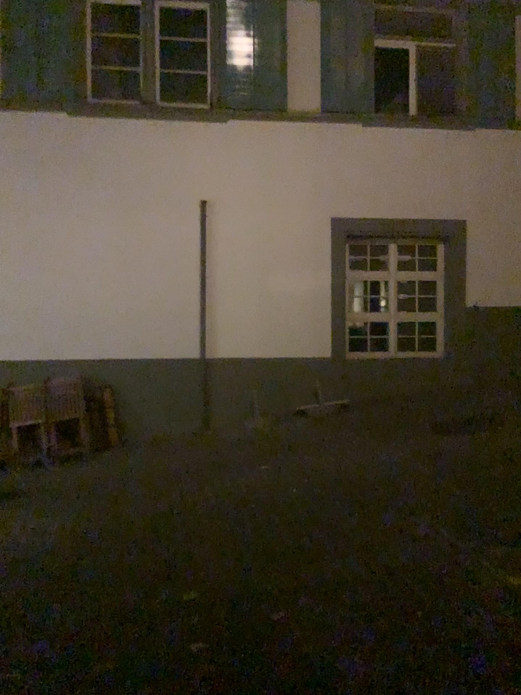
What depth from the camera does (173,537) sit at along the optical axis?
4.10 m

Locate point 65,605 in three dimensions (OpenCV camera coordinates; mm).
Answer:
(-1091, 1491, 3266)

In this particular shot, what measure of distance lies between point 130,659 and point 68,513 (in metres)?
2.30

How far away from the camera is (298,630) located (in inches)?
111

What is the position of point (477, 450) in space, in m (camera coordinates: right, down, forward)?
(1.87, 0.95, 4.99)

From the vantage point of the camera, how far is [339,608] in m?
2.94

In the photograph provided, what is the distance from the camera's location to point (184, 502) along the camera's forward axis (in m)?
4.76

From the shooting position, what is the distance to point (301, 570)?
11.2 feet

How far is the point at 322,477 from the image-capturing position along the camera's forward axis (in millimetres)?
4875

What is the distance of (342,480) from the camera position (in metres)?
4.76

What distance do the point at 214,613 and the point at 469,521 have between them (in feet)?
5.91

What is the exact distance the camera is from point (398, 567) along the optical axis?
3299 millimetres

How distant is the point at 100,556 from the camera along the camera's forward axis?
392 centimetres

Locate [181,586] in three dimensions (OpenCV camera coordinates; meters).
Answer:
(-0.45, 1.43, 3.37)
